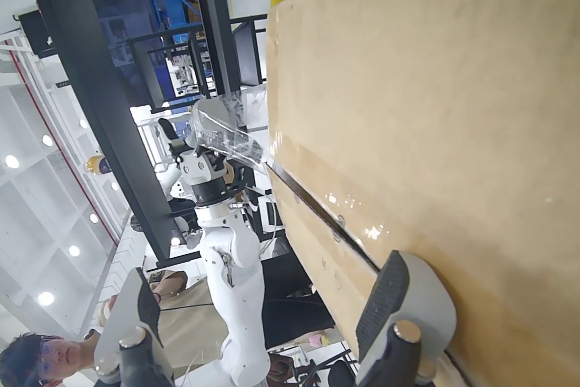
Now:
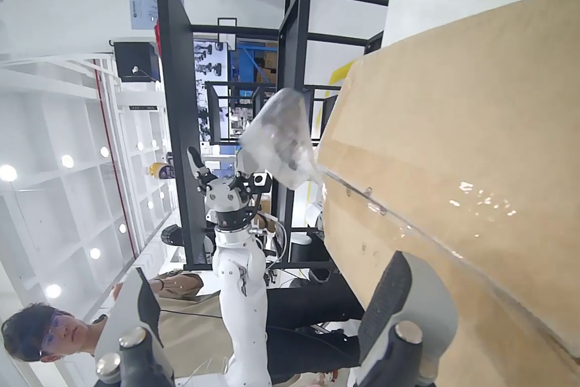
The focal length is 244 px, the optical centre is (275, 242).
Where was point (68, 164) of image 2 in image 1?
[14, 165]
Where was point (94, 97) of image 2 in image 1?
[17, 82]
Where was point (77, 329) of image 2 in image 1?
[70, 350]
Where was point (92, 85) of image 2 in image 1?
[12, 69]
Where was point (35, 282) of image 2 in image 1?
[25, 295]
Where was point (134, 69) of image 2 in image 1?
[49, 41]
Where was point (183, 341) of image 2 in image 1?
[179, 335]
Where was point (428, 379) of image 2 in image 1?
on the gripper
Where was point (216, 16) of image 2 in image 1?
out of view
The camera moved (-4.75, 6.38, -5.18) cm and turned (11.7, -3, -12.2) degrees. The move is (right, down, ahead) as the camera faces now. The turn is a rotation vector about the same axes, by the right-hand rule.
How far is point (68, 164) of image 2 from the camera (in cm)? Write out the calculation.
Same point in image 1: (14, 165)
Lens distortion: too large to triangulate
Depth by eye ~ 379.8 cm
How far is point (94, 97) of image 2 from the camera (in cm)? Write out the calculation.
Same point in image 1: (17, 82)
Lens distortion: too large to triangulate
Depth by eye ~ 409.1 cm
